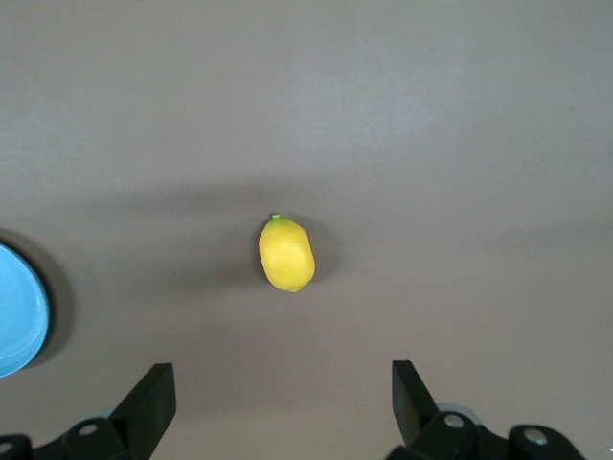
<question>How far must you still advance to be level with the lemon?</question>
<answer>25.3 centimetres</answer>
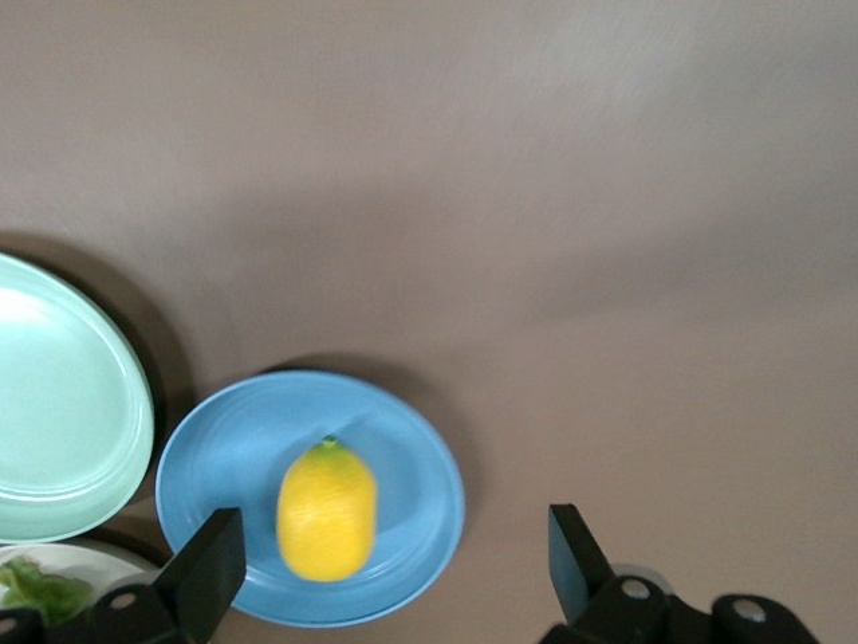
<question>How far must you still advance to be level with the blue plate at (x=228, y=456)?</question>
<answer>17.7 centimetres</answer>
